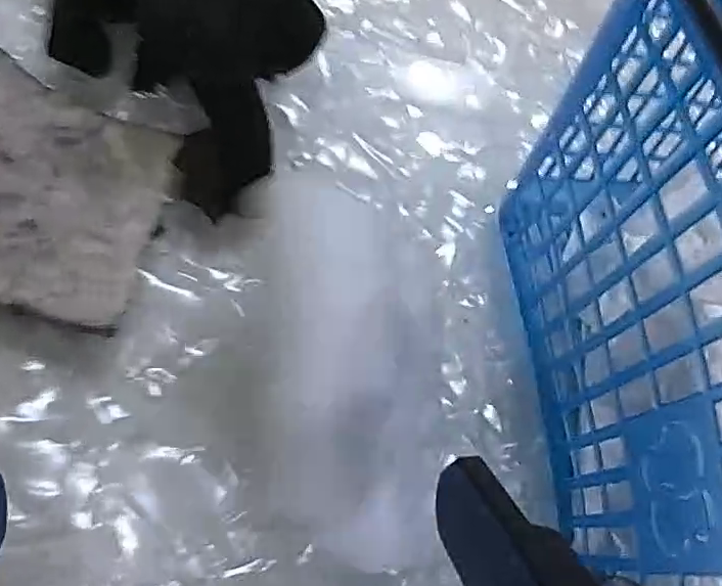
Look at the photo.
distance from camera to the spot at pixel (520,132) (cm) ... 21.8
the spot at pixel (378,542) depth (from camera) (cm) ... 15.3
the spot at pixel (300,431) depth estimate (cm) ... 15.9
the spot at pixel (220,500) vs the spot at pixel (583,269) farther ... spot at pixel (583,269)
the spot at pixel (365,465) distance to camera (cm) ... 16.0
